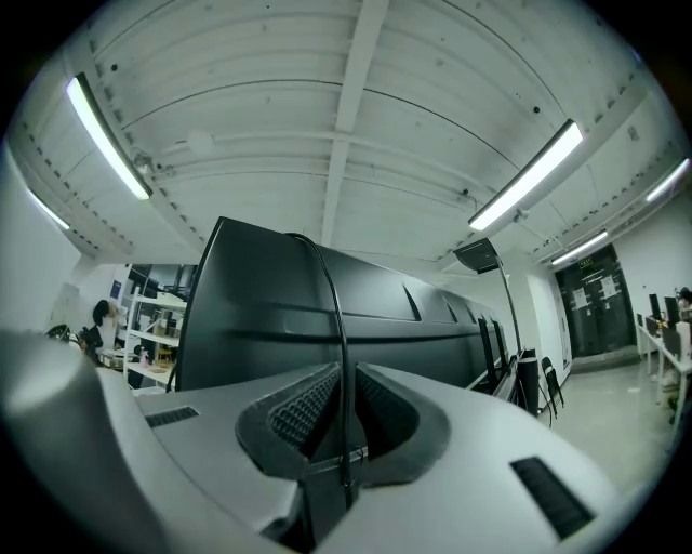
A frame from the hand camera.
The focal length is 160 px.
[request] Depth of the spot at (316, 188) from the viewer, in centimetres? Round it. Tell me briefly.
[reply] The camera is 141cm from the spot at (316, 188).
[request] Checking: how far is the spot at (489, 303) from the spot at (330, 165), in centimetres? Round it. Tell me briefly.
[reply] ~359cm
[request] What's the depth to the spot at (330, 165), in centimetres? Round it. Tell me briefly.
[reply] Close to 102cm.
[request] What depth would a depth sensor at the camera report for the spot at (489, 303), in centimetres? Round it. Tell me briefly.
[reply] Roughly 262cm from the viewpoint.
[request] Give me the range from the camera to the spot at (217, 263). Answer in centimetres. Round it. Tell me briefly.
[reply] Maybe 14cm.
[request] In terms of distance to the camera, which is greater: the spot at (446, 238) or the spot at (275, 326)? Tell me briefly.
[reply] That would be the spot at (446, 238).
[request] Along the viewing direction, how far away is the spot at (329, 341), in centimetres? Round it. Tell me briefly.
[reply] I'd estimate 16cm.
